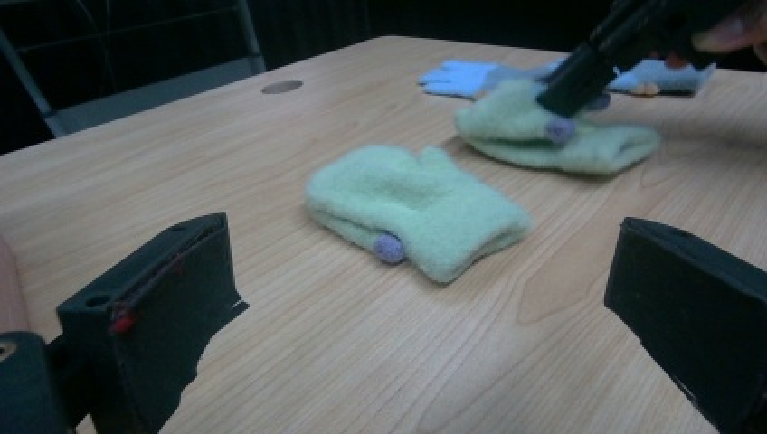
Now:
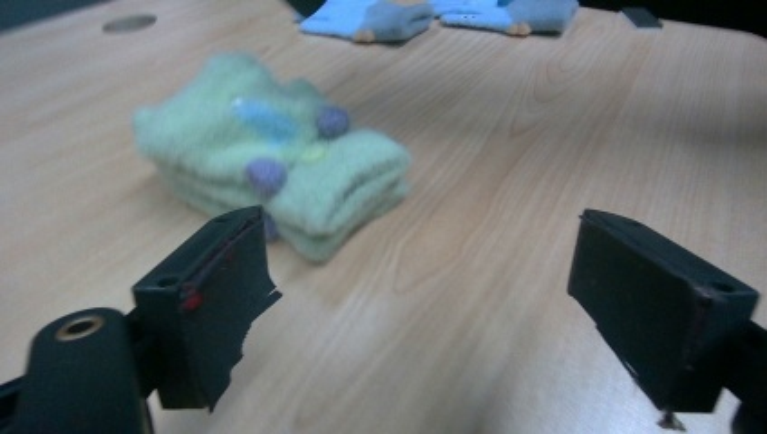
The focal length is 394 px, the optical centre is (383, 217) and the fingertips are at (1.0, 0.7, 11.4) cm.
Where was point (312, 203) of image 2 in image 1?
[438, 244]
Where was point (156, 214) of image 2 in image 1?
[296, 232]
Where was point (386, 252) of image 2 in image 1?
[508, 285]
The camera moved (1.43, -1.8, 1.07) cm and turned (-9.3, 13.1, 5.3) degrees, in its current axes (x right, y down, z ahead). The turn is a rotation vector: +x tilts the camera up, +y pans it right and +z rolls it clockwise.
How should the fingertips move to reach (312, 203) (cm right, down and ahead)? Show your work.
Same point in image 1: (438, 244)
Lens distortion: small
Corrected for the turn = (438, 244) rotated by (9.3, -13.1, -5.3) degrees = (347, 179)
Disparity in x = 347 - 312 = 35 px
Pixels from centre = 347 - 383 = -36 px
Depth = (focal length * move right - pixels from centre * move ahead) / disparity = (394 * 1.43 - (-36) * 1.07) / 35 = (563.42 - (-38.52)) / 35 = 601.94 / 35 = 17.2 cm
Right of the camera = (x - centre x) * depth / focal length = (312 - 383) * 17.2 / 394 = -3.1 cm
Down from the camera = (y - centre y) * depth / focal length = (203 - 217) * 17.2 / 394 = -0.6 cm
From the fingertips = (right, down, depth) - fingertips = (-3.1, -0.6, 17.2) - (1.0, 0.7, 11.4) = (-4.1, -1.3, 5.8) cm
Between the fingers? no
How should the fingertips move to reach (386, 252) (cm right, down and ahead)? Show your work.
Same point in image 1: (508, 285)
Lens distortion: small
Corrected for the turn = (508, 285) rotated by (9.3, -13.1, -5.3) degrees = (416, 212)
Disparity in y = 212 - 252 = -40 px
Pixels from centre = 212 - 217 = -5 px
Depth = (focal length * move down - pixels from centre * move ahead) / disparity = (394 * (-1.8) - (-5) * 1.07) / (-40) = (-709.2 - (-5.35)) / (-40) = -703.85 / (-40) = 17.6 cm
Right of the camera = (x - centre x) * depth / focal length = (386 - 383) * 17.6 / 394 = 0.1 cm
Down from the camera = (y - centre y) * depth / focal length = (252 - 217) * 17.6 / 394 = 1.6 cm
From the fingertips = (right, down, depth) - fingertips = (0.1, 1.6, 17.6) - (1.0, 0.7, 11.4) = (-0.9, 0.9, 6.2) cm
Between the fingers? no
